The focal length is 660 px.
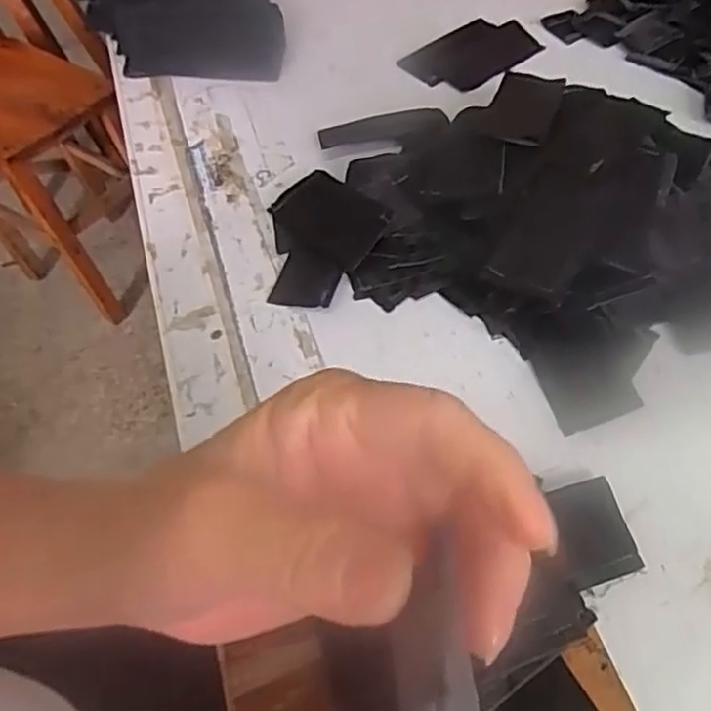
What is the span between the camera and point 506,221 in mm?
422

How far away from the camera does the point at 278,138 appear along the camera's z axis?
0.600 m

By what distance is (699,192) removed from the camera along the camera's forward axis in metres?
0.464

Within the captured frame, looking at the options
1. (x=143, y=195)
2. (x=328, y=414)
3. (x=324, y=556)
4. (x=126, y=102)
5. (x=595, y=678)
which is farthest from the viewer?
(x=126, y=102)

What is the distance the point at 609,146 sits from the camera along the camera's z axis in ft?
1.449

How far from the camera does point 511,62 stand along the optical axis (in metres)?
0.632

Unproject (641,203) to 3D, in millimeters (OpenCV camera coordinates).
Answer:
(195, -104, 415)

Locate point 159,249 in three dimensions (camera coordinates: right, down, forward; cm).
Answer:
(-14.9, -8.6, 54.6)

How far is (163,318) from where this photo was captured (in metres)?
0.503

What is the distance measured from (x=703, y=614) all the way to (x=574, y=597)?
0.071m

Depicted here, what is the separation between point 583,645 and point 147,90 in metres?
0.626

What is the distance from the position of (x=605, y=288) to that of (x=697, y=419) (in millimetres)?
107

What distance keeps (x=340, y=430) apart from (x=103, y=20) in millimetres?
761

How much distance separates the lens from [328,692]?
342 millimetres

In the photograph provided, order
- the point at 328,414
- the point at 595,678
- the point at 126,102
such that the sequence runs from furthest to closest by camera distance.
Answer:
1. the point at 126,102
2. the point at 595,678
3. the point at 328,414

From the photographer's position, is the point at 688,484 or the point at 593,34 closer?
the point at 688,484

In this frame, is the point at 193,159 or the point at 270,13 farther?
the point at 270,13

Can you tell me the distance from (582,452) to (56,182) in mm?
1736

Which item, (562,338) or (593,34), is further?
(593,34)

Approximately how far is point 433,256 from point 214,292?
16.6 cm

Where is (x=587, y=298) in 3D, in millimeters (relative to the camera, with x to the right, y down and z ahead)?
(161, -40, 434)

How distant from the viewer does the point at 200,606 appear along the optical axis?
0.188m

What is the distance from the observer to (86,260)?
1.363 meters
